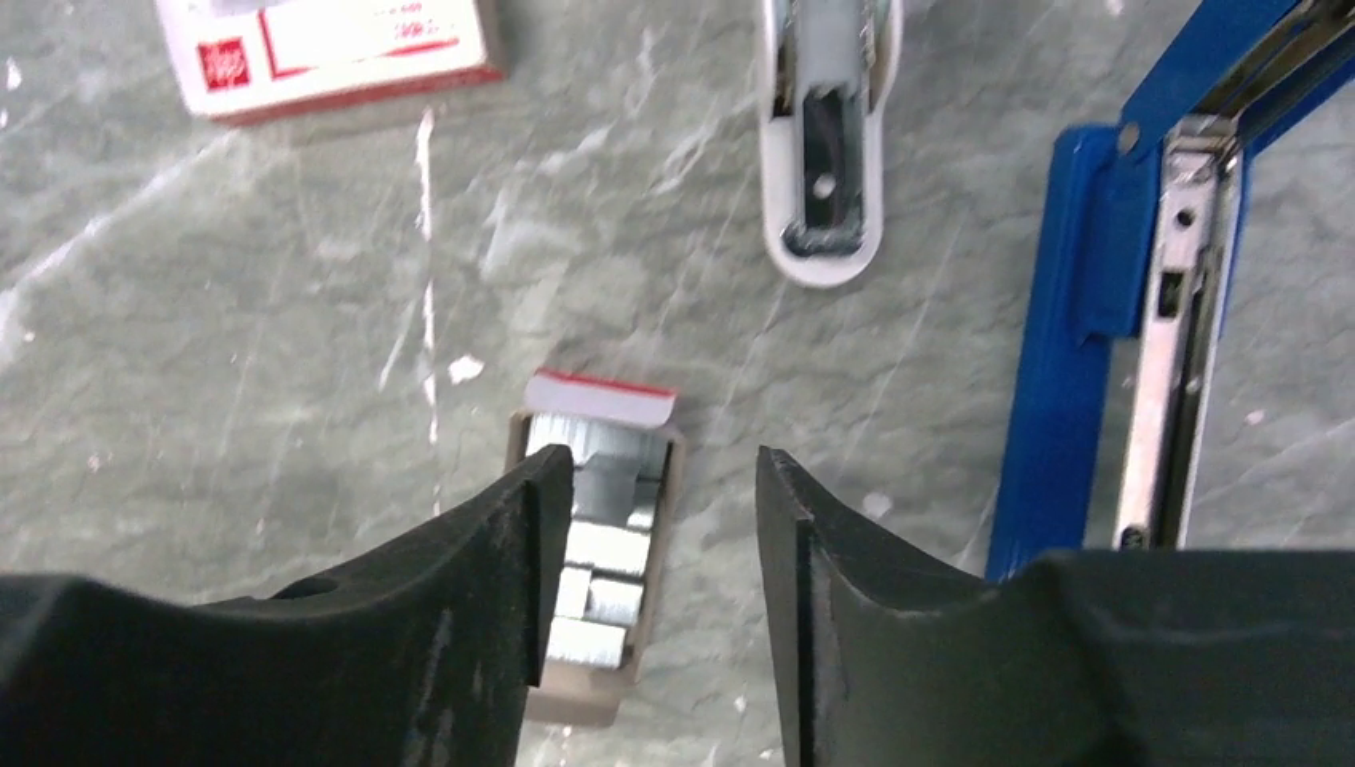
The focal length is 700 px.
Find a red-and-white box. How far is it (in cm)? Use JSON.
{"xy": [275, 56], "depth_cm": 15.0}
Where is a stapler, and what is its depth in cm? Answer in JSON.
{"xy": [830, 39], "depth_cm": 14.3}
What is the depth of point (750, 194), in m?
0.17
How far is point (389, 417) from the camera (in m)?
0.18
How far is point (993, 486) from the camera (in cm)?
18.0
